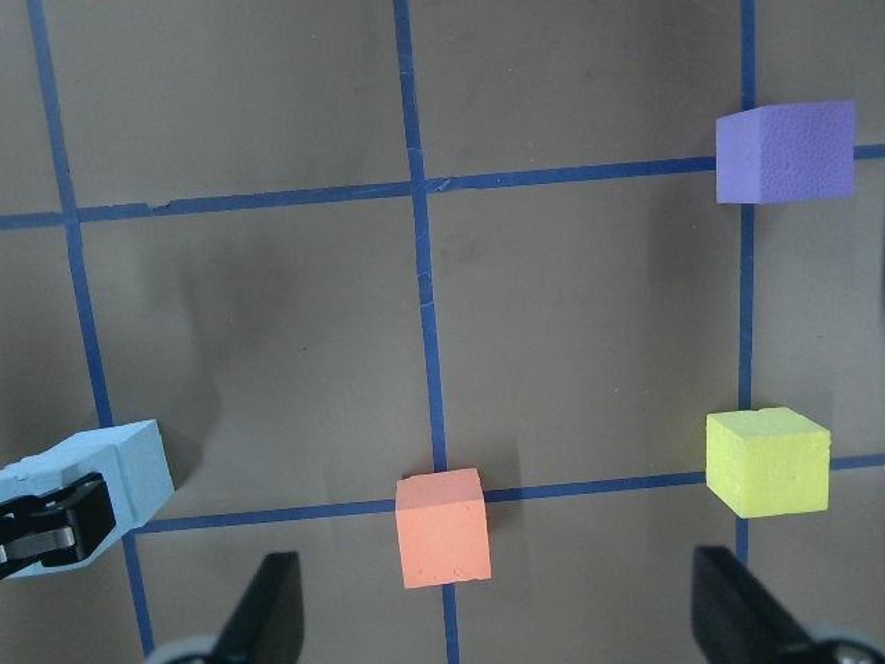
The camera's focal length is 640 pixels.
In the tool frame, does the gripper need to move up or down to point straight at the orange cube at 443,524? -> down
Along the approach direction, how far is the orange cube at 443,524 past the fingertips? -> roughly 0.271 m
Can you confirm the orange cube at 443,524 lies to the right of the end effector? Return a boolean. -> false
